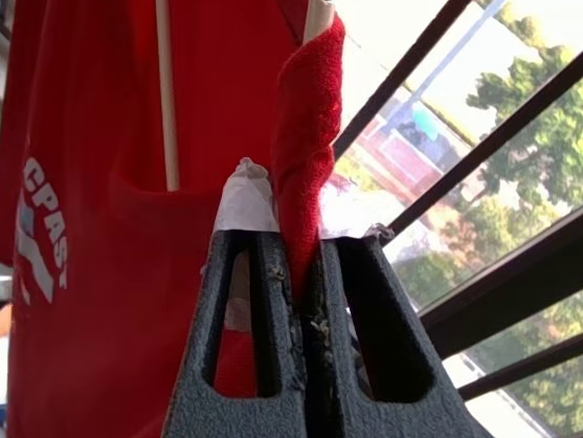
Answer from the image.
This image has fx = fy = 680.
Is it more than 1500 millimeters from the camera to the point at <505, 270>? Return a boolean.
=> False
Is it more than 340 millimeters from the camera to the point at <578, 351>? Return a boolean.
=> True
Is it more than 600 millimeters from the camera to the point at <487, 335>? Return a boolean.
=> True
